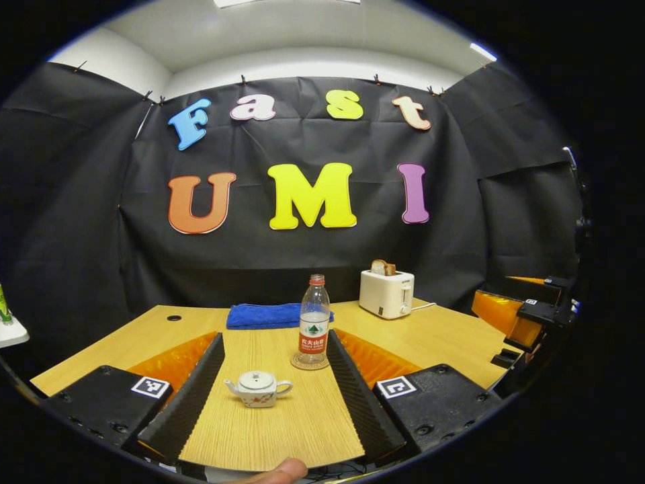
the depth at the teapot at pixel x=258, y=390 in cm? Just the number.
20.9
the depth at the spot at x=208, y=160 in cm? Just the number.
75.7
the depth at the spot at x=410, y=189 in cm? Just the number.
81.3
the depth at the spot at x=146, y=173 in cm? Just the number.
66.5
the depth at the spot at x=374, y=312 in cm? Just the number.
66.4
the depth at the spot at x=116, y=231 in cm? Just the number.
58.0
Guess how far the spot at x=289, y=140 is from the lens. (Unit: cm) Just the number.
79.5
